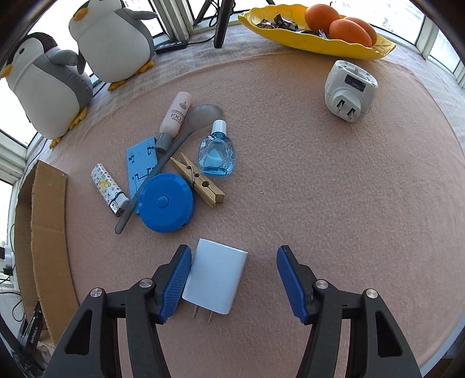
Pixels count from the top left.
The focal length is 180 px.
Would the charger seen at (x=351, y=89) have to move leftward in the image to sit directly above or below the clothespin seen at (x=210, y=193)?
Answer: yes
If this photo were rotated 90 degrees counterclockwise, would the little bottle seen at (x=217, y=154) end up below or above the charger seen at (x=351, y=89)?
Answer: below
